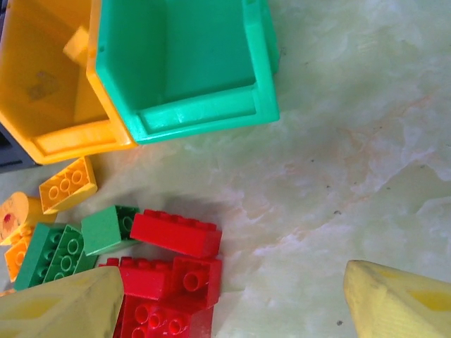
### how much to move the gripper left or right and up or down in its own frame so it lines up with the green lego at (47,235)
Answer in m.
The sideways and vertical offset from the gripper's axis to the green lego at (47,235) is 0.166 m to the left and 0.087 m down.

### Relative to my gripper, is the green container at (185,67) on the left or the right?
Relative to the gripper, the green container at (185,67) is on the left.

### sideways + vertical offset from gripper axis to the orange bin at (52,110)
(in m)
In the plane perpendicular to the gripper's axis, the tool must move to align with the orange bin by 0.183 m to the left and 0.009 m up.

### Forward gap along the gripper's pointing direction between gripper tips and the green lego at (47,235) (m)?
In the pointing direction, the distance still to close between the jaws and the green lego at (47,235) is 0.131 m.

